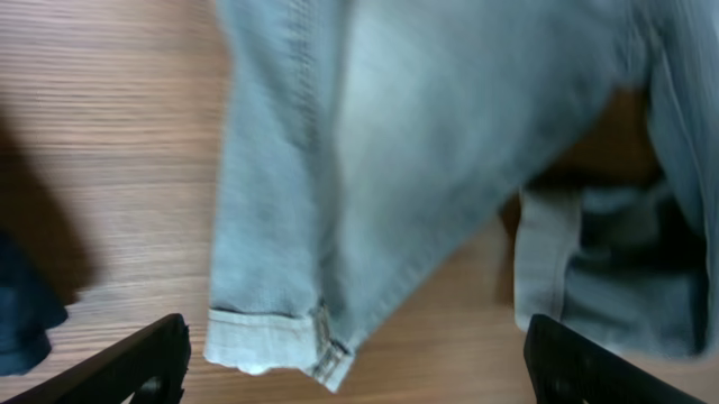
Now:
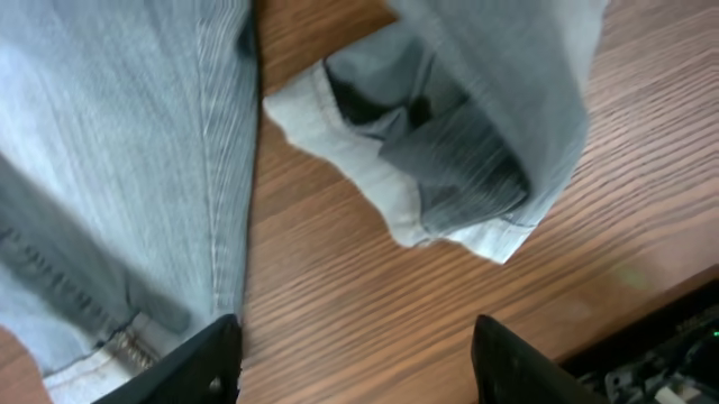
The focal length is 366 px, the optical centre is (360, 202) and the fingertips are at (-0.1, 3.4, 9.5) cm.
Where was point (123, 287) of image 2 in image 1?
[327, 268]
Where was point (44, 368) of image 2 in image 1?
[219, 301]
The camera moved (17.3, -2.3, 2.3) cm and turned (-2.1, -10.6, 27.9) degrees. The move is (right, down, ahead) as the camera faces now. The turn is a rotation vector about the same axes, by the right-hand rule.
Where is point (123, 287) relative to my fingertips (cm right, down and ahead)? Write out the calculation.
Same point in image 1: (327, 268)
Lens distortion: small
Corrected for the turn = (327, 268) rotated by (2.1, 10.6, -27.9) degrees = (424, 247)
Disparity in x = 424 - 123 = 301 px
Pixels from centre = 424 - 360 = 64 px
Depth = (focal length · move right - pixels from centre · move ahead) / disparity = (366 · 17.3 - 64 · 2.3) / 301 = (6331.8 - 147.2) / 301 = 6184.6 / 301 = 20.5 cm
Right of the camera ≈ -13.5 cm
Down from the camera ≈ 4.8 cm
From the fingertips = (right, down, depth) - fingertips = (-13.5, 4.8, 20.5) - (-0.1, 3.4, 9.5) = (-13.4, 1.4, 11.0) cm
Between the fingers? no
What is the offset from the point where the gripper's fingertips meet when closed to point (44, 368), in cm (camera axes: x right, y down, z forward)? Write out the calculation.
Same point in image 1: (219, 301)
Lens distortion: small
Corrected for the turn = (219, 301) rotated by (2.1, 10.6, -27.9) degrees = (346, 320)
Disparity in x = 346 - 44 = 302 px
Pixels from centre = 346 - 360 = -14 px
Depth = (focal length · move right - pixels from centre · move ahead) / disparity = (366 · 17.3 - (-14) · 2.3) / 302 = (6331.8 - (-32.2)) / 302 = 6364 / 302 = 21.1 cm
Right of the camera ≈ -18.5 cm
Down from the camera ≈ 9.7 cm
From the fingertips = (right, down, depth) - fingertips = (-18.5, 9.7, 21.1) - (-0.1, 3.4, 9.5) = (-18.4, 6.3, 11.6) cm
Between the fingers? no
